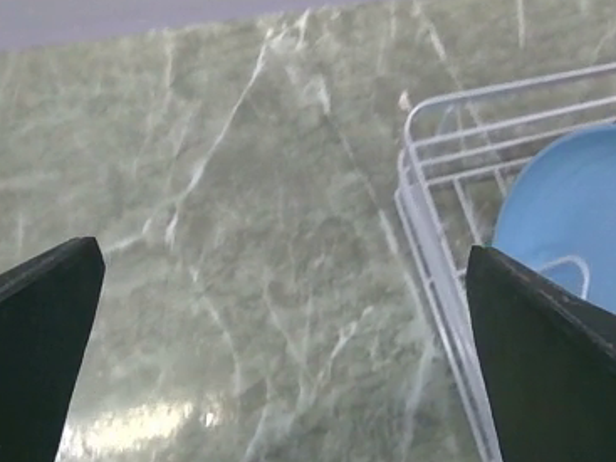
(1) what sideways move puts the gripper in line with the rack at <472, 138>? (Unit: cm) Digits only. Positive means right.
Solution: 12.1
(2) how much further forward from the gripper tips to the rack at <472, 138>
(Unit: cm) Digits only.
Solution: 24.6
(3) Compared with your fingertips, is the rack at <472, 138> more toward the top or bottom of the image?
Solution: top
